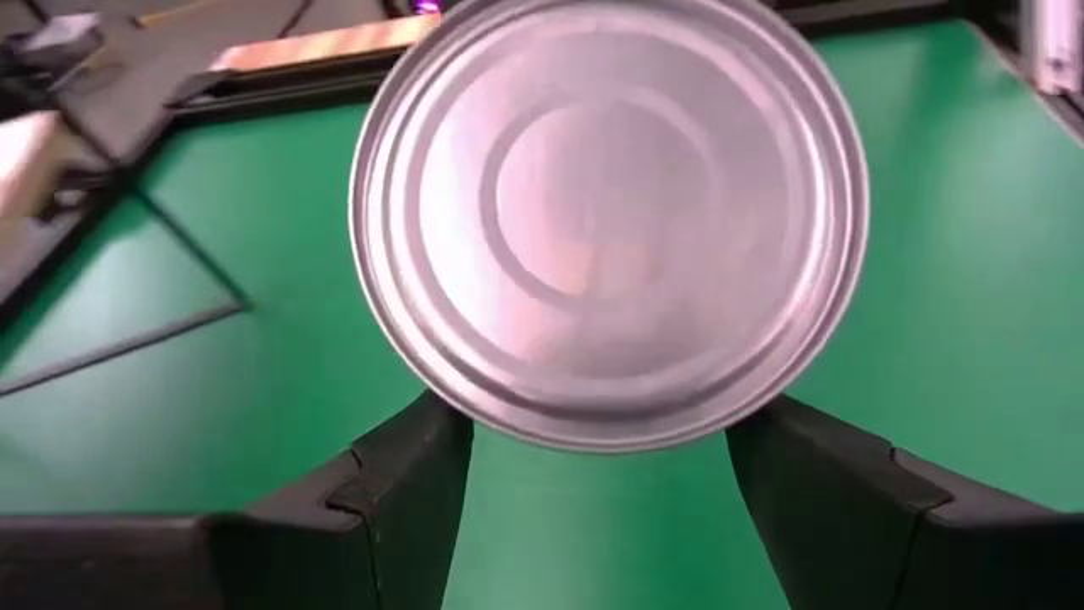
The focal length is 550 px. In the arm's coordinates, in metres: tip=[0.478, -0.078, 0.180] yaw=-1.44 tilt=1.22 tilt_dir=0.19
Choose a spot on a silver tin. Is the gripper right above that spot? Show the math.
Silver tin: at (612, 188)
Going straight down, the gripper lands at: (597, 406)
Error right in the image ≈ 0.008 m
Error up in the image ≈ 0.012 m
Image right, in the arm's axes = (cos(yaw), sin(yaw)) = (cos(-1.44), sin(-1.44)) = (0.130, -0.991)
Image up, in the arm's axes = (-sin(yaw), cos(yaw)) = (0.991, 0.130)
Move = error right × image right + error up × image up = 0.008 × (0.130, -0.991) + 0.012 × (0.991, 0.130) = (0.013, -0.006) m
New position = tip + move = (0.478, -0.078) + (0.013, -0.006) = (0.491, -0.084) m
Length of the move = √(0.013² + (-0.006)²) = 0.014 m
Lined up (within 0.02 m)? 0.014 < 0.02, so yes
